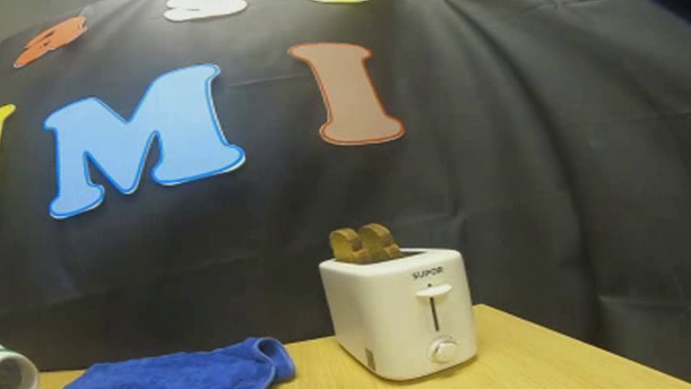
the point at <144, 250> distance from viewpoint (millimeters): 541
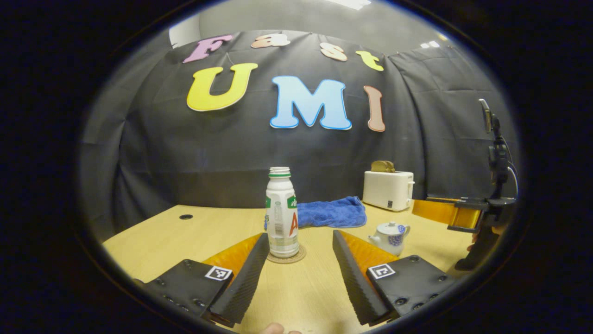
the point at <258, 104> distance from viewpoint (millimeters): 465
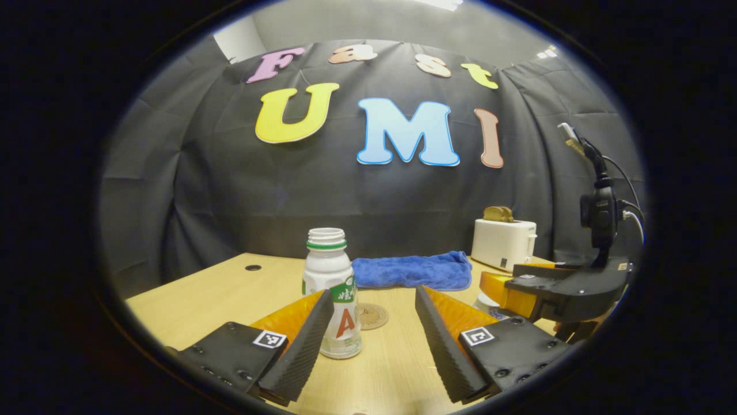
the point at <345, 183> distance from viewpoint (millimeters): 488
